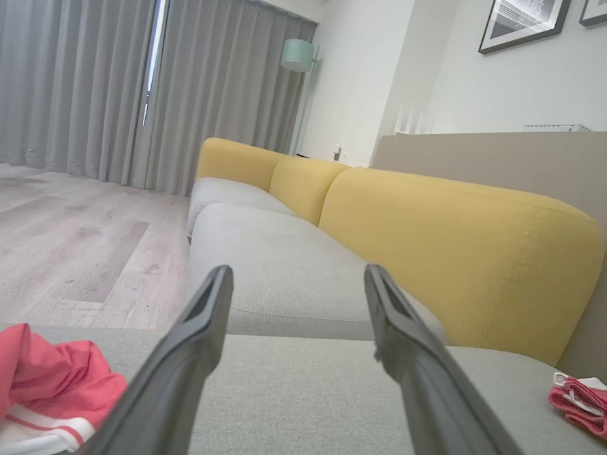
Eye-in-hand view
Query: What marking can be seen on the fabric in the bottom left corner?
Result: It has white areas with a thin red stripe.
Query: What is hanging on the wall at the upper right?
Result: Framed pictures are hanging on the wall.
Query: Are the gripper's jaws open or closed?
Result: They are open.
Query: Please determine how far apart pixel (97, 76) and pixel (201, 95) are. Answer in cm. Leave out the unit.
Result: 92
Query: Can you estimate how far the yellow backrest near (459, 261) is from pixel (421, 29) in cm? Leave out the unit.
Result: 162
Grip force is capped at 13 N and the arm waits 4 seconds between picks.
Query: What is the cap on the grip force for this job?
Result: The grip force is capped at 13 N.
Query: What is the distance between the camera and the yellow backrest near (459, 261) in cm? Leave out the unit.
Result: 83
